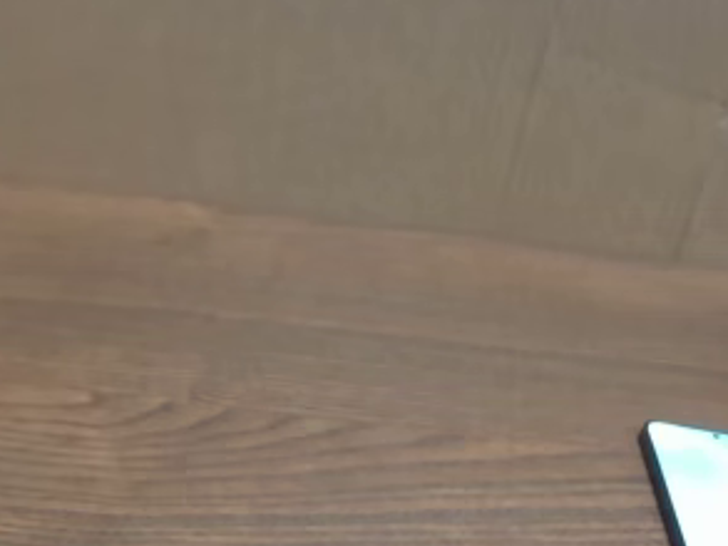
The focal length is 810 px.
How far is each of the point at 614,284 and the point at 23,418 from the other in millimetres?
419

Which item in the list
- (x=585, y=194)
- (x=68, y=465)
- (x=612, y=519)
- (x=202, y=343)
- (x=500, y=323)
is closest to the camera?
(x=68, y=465)

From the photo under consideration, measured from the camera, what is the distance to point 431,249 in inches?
23.91

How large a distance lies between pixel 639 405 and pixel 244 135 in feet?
1.079

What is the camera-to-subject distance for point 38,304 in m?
0.457

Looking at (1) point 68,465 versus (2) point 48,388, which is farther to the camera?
(2) point 48,388

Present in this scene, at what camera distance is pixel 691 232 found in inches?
25.53

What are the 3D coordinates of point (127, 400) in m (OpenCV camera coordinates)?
(-0.117, 0.063, 0.390)

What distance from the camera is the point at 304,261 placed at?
55.9 cm

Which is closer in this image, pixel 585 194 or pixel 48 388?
pixel 48 388

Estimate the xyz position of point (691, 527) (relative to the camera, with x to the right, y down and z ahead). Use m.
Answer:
(0.145, 0.114, 0.362)

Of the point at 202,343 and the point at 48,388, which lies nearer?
the point at 48,388

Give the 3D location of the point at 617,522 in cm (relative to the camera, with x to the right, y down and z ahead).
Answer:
(11.5, 11.4, 36.9)

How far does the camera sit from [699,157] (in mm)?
624

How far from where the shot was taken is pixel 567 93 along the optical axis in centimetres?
59.8

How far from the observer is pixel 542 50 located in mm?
585

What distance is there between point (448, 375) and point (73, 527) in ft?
0.732

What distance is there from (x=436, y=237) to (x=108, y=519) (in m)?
0.370

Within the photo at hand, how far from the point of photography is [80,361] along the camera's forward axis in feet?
1.359

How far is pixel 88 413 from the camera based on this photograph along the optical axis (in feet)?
1.238

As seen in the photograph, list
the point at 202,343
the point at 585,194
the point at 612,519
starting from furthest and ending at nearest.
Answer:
1. the point at 585,194
2. the point at 202,343
3. the point at 612,519

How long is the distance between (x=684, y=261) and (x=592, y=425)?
0.897 ft

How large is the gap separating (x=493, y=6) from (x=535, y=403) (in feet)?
0.927
